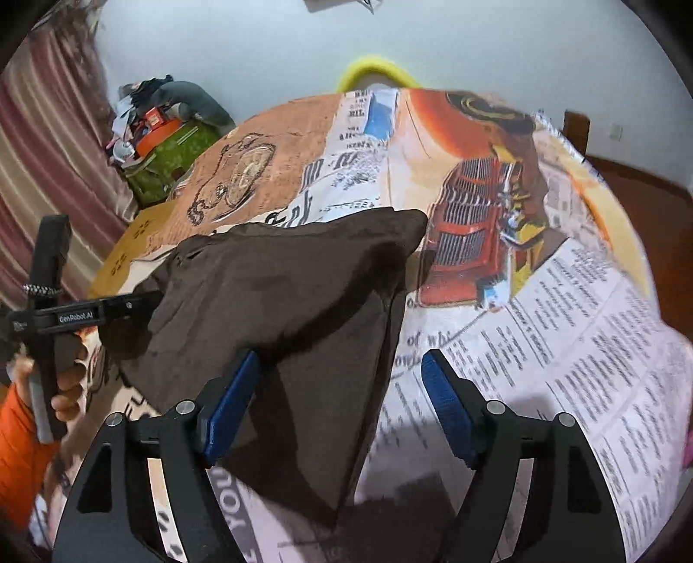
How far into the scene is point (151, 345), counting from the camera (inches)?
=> roughly 6.4 in
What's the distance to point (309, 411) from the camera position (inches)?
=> roughly 4.3 in
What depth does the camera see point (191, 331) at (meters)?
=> roughly 0.149 m
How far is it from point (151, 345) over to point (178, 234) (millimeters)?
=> roughly 349 mm
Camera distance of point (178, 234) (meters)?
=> roughly 0.435 m
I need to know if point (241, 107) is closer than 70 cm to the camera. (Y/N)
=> N
